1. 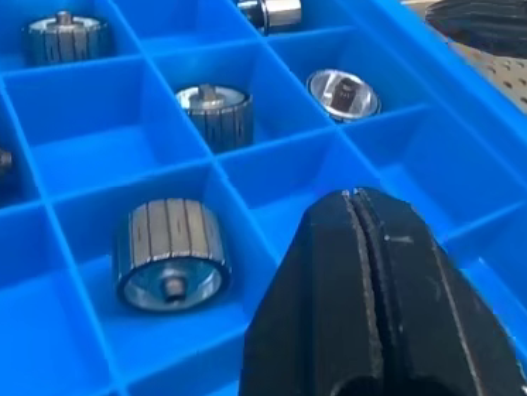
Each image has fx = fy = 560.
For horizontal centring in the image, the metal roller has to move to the right.
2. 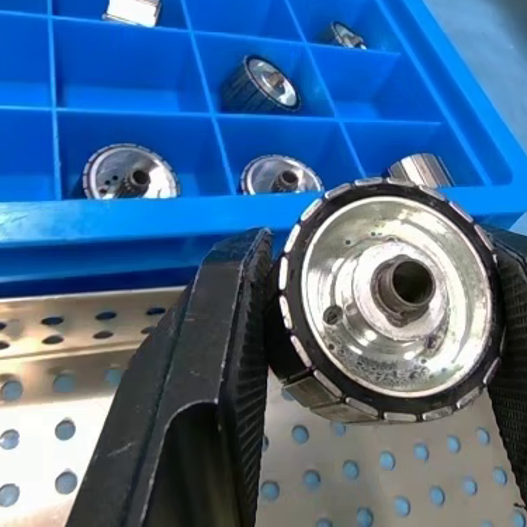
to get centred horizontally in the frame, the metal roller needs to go left.
